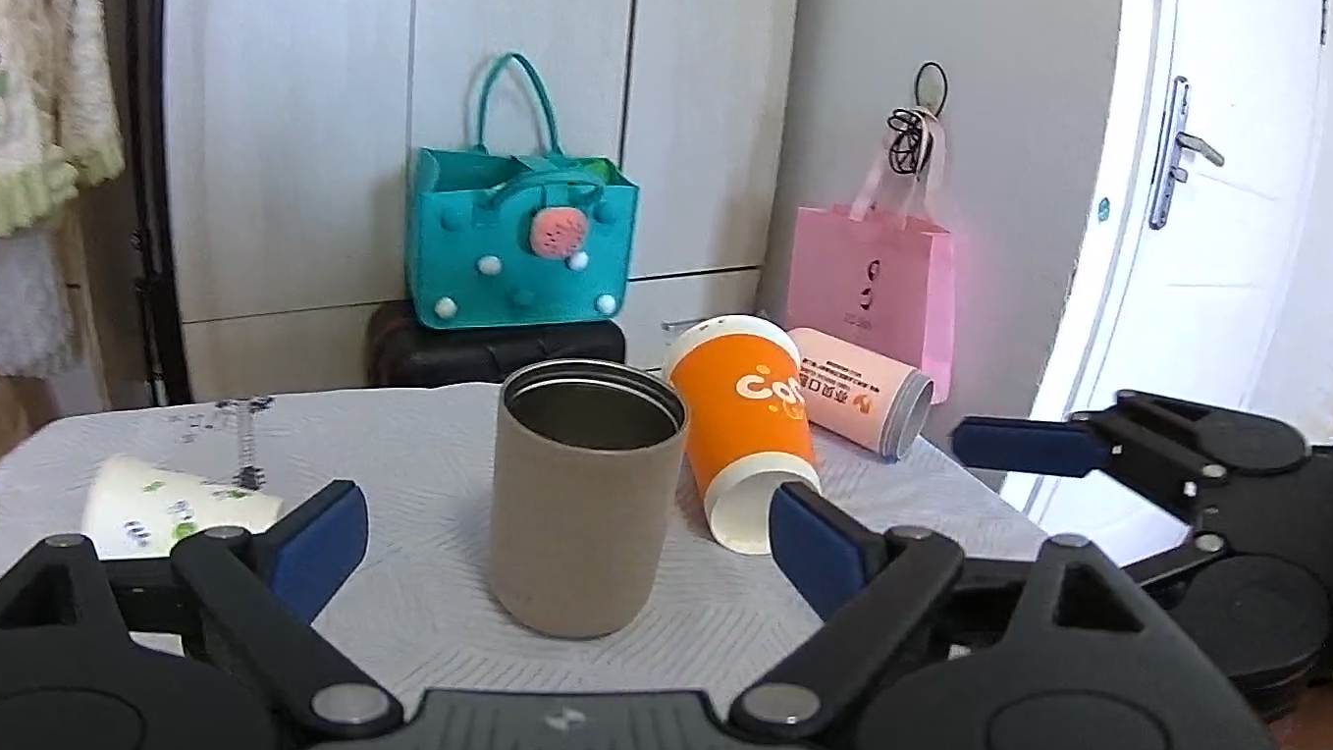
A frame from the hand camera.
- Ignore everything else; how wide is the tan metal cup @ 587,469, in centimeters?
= 7.0
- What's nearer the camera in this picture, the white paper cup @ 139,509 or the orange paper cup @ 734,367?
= white paper cup
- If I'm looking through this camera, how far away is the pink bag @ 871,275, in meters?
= 1.027
